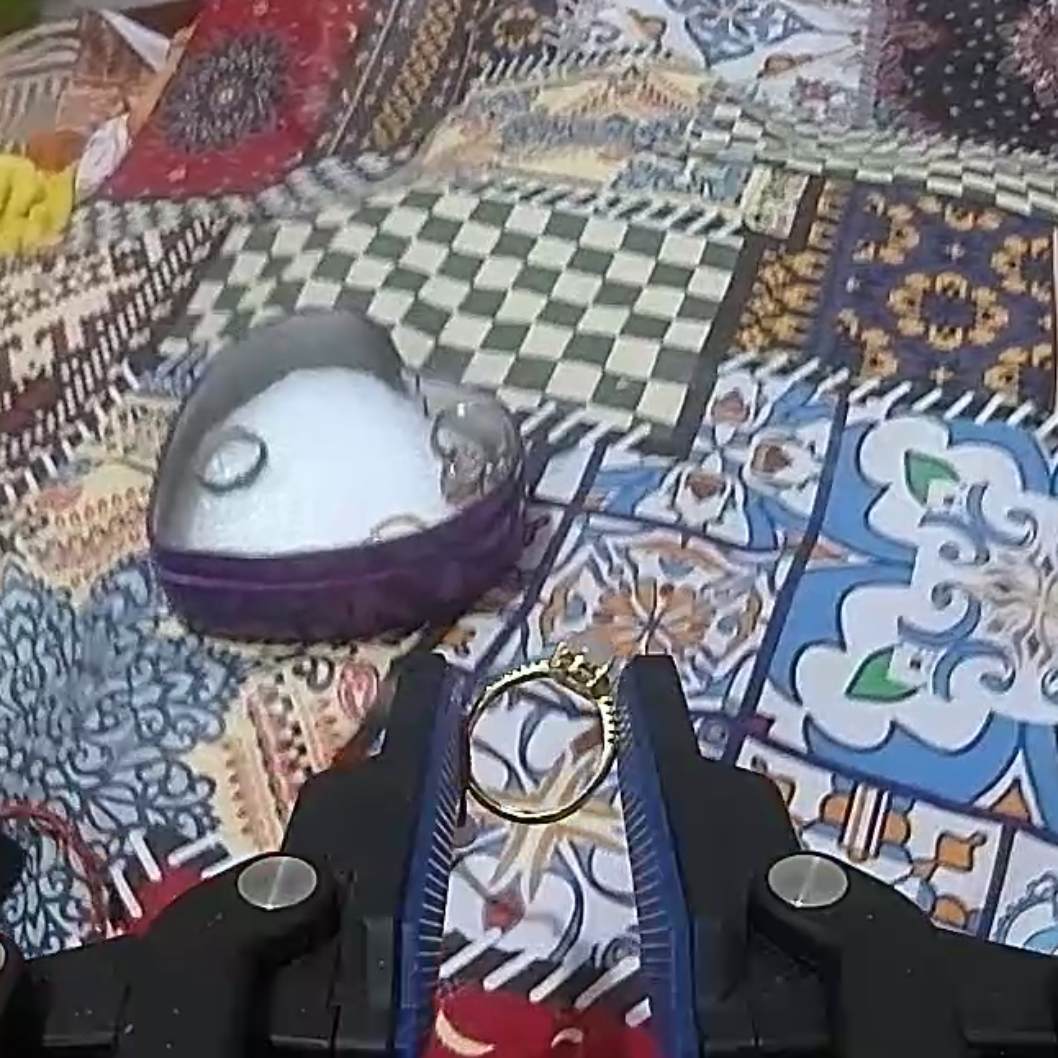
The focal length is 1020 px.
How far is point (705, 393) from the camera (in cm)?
30.7
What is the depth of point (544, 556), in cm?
27.4
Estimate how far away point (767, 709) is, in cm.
21.8
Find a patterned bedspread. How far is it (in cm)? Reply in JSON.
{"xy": [840, 203], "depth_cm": 36.5}
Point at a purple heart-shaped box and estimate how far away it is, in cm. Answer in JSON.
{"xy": [411, 582], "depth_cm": 24.9}
